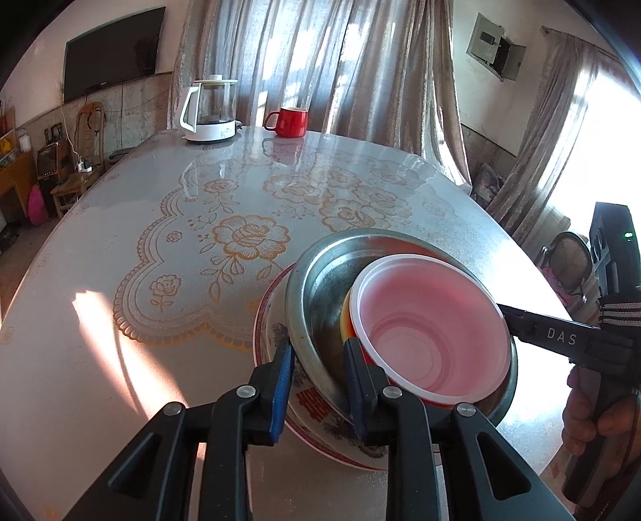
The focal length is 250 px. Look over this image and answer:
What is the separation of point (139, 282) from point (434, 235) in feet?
1.367

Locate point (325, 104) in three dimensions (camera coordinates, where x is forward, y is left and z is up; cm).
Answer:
(144.4, -4.8, 126.0)

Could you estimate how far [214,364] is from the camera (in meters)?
0.165

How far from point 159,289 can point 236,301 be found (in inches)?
3.08

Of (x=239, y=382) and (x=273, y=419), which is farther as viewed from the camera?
(x=239, y=382)

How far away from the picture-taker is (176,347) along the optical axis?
16.5cm

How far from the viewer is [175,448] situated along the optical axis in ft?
0.153

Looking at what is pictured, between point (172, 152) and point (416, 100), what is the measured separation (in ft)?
5.461

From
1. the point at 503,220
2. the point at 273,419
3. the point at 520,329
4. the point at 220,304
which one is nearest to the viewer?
the point at 273,419

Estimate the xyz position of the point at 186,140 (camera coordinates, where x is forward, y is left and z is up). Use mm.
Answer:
(494, 341, 359)

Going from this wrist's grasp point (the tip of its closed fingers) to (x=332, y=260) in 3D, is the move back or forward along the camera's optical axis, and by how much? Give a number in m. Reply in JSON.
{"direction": "forward", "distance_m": 0.038}

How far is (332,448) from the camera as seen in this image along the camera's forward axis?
0.107 m

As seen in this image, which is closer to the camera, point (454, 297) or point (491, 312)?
point (491, 312)

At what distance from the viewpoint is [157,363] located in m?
0.151

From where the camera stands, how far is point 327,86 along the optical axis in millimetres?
1345

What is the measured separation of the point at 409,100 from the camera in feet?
4.340

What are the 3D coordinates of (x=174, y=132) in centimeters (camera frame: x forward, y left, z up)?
(55.2, 43.8, 44.7)

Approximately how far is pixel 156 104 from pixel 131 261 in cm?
190.1

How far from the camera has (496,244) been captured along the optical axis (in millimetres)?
436

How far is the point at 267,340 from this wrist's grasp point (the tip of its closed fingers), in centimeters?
3.4

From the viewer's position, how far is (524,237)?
1723 mm

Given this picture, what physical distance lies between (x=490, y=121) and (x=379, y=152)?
7.542 ft

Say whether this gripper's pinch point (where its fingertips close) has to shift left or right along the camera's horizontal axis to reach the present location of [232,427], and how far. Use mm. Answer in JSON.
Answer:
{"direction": "left", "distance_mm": 23}

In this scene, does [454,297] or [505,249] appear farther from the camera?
[505,249]

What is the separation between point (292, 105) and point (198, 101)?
130.1cm

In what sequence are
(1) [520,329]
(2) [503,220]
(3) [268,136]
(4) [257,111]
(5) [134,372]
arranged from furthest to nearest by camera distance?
(2) [503,220] → (4) [257,111] → (3) [268,136] → (5) [134,372] → (1) [520,329]

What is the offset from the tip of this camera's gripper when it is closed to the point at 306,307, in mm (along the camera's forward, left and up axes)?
(4, 6, 20)
